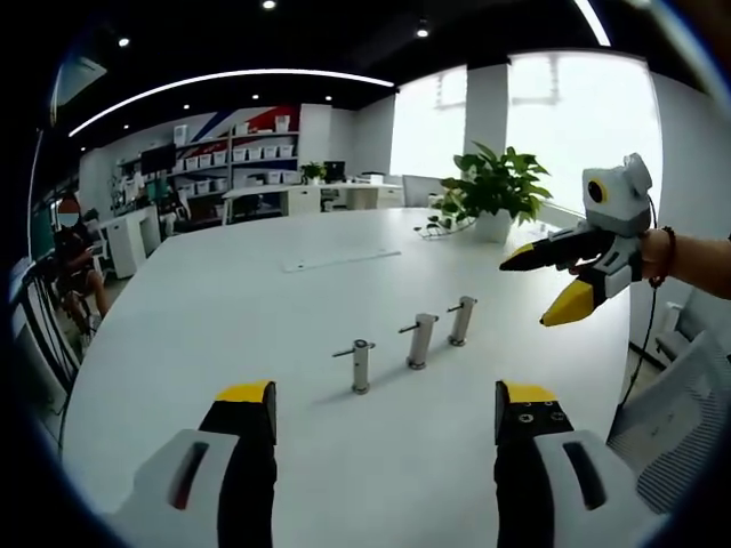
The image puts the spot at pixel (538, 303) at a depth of 413 mm.
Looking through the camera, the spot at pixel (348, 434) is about 181 mm away.
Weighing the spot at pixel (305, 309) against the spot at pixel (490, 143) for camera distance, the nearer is the spot at pixel (305, 309).
